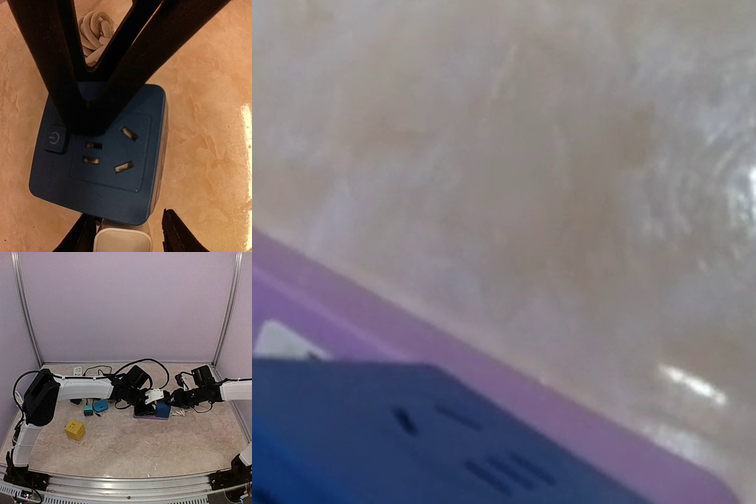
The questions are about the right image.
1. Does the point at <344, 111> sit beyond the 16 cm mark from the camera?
yes
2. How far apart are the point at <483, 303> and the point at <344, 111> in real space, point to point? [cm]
6.2
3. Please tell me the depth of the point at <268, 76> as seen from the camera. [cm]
22.6
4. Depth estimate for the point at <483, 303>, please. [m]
0.186
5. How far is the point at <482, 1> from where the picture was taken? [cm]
19.4
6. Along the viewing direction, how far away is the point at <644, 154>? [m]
0.172
